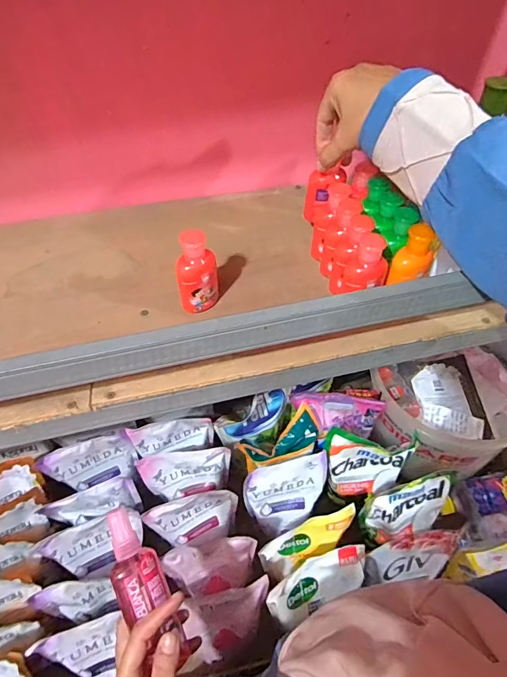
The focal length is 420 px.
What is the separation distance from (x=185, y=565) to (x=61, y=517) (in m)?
0.216

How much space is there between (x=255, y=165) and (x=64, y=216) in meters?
0.262

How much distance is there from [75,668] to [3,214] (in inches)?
22.05

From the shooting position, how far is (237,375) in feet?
1.301

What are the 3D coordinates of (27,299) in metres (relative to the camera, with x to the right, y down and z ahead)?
(-0.251, -0.043, 0.466)

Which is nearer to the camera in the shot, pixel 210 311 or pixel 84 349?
pixel 84 349

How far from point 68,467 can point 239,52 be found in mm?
603

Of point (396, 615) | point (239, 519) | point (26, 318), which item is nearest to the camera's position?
point (396, 615)

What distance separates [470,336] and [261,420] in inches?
14.76

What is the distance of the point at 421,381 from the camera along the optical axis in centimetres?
76.5

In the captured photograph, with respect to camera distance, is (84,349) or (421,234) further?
(421,234)

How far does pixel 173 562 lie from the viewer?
1.781 ft

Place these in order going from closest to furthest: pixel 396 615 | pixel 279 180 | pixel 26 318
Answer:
pixel 396 615 → pixel 26 318 → pixel 279 180

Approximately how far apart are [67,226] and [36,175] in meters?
0.068

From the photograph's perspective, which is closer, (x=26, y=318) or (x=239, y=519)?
(x=26, y=318)

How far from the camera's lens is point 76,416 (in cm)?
38.5

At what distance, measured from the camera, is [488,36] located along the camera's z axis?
52.6 cm

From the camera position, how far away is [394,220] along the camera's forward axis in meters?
0.422

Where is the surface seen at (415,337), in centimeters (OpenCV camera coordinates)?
(16.3, -0.1, 42.1)

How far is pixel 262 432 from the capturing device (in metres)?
0.712

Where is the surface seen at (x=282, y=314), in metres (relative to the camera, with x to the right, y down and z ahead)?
(0.024, -0.019, 0.346)

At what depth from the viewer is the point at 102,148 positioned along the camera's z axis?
0.521m

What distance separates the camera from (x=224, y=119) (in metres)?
0.521
